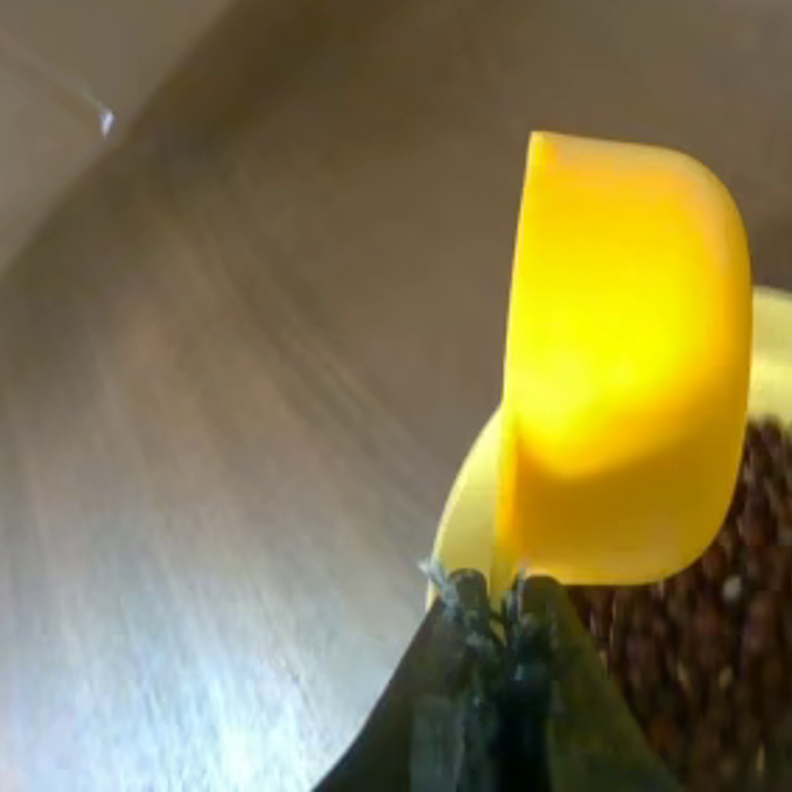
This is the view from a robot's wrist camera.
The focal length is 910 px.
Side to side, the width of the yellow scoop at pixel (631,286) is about 3 centimeters.
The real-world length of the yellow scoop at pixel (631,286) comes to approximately 6 centimeters.
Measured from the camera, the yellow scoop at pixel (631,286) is 11 centimeters away.
